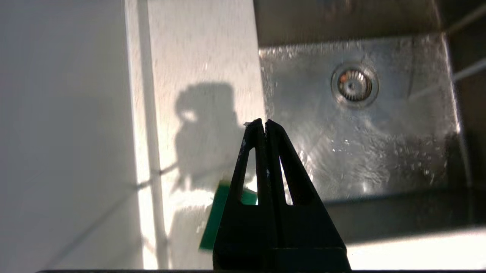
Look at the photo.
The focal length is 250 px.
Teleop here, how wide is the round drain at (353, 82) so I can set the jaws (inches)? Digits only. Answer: 4.7
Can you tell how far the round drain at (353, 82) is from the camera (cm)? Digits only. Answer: 61.6
